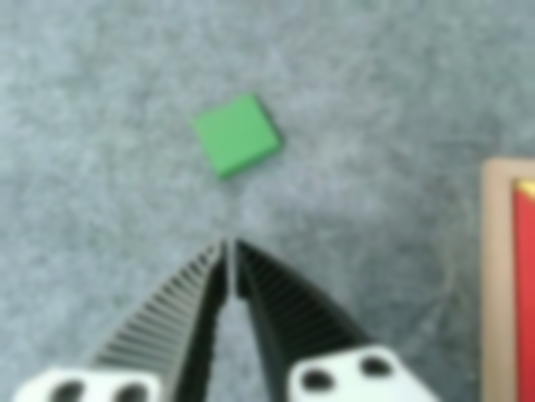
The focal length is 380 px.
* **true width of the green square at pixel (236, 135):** 37 mm
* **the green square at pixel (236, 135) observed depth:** 191 mm
